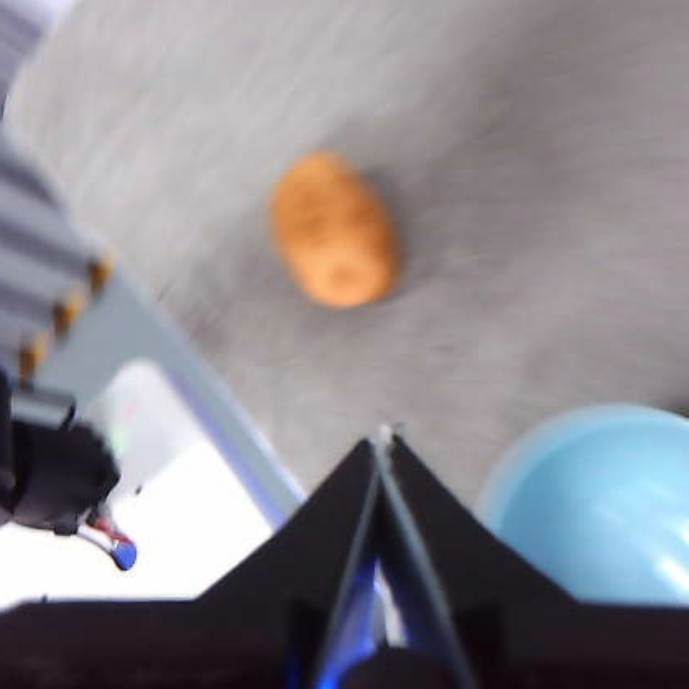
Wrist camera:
- To keep the part of the blue bowl @ 633,504 in the shot while discarding one half, left or right, which half goes?
- Left.
- Which direction of camera yaw, left or right, would bring the blue bowl @ 633,504 closer to the middle of the image?
- Right.
